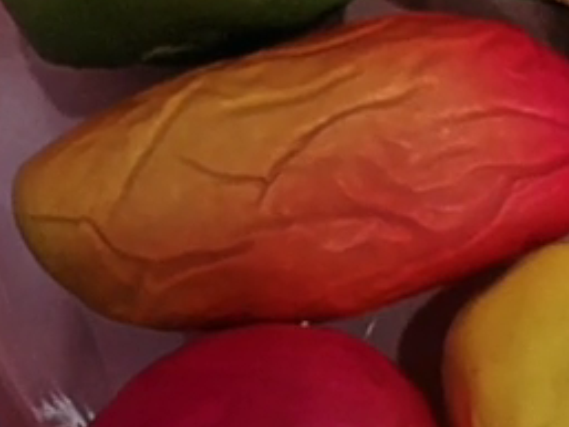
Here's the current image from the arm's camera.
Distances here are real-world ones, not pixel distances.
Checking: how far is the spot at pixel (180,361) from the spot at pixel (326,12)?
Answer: About 2.7 inches, straight-line.
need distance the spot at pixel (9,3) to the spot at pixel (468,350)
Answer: Roughly 3.8 inches.
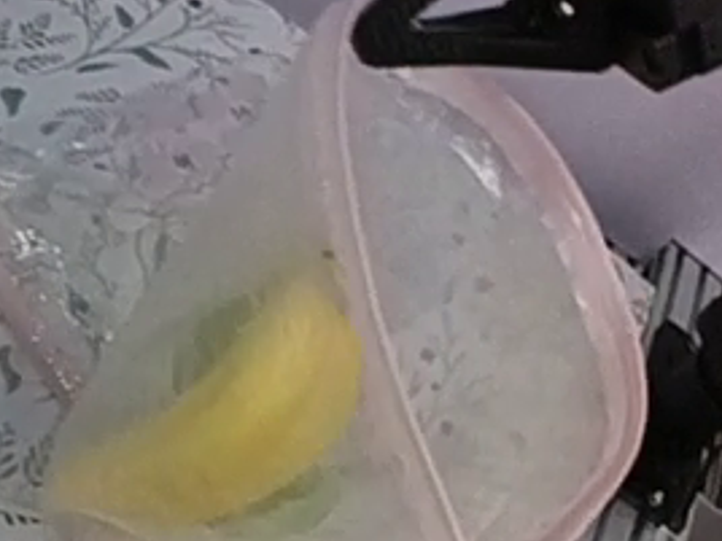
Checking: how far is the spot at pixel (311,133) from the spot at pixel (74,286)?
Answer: About 13.8 inches, straight-line.
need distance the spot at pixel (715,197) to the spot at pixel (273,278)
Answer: Roughly 27.0 inches.
